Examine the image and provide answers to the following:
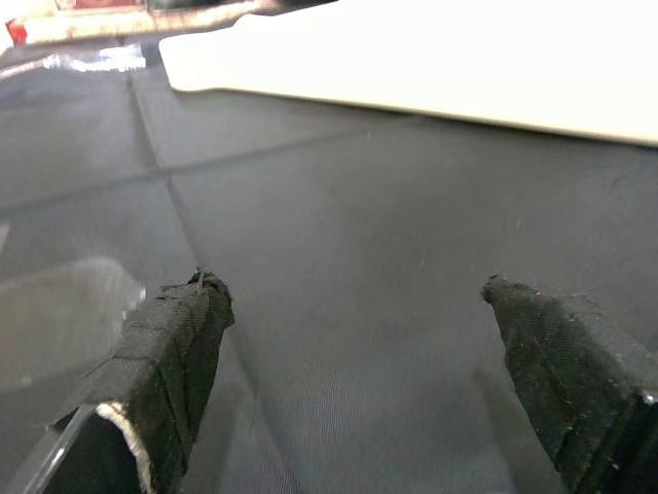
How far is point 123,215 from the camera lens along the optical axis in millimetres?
227

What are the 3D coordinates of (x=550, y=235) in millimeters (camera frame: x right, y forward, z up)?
(102, 196, 6)

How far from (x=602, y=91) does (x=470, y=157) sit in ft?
0.253

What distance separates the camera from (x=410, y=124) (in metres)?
0.297

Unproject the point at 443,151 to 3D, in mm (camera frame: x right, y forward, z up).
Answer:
(70, 265, 61)

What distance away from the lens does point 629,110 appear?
0.228 m

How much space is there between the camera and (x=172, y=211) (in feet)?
0.748

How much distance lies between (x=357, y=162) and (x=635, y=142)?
16.8cm

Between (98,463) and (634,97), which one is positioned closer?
(98,463)

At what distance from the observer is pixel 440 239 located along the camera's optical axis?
0.200 meters

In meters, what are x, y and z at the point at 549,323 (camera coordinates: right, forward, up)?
(0.041, 0.078, -0.014)

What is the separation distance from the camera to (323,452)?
126 mm

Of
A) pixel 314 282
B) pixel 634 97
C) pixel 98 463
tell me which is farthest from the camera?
pixel 634 97

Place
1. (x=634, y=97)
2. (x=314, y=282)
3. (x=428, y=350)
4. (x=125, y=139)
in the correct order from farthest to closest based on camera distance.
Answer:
(x=125, y=139)
(x=634, y=97)
(x=314, y=282)
(x=428, y=350)

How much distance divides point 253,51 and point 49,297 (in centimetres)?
24.1

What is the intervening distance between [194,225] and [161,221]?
0.062 feet

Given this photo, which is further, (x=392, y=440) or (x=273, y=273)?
(x=273, y=273)

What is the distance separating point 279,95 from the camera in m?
0.344

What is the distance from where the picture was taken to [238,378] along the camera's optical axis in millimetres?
146

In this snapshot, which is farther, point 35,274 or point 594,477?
point 35,274

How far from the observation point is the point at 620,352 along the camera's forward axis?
6.5 centimetres

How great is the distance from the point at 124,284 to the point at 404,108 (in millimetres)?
214

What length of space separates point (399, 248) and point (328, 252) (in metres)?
0.033
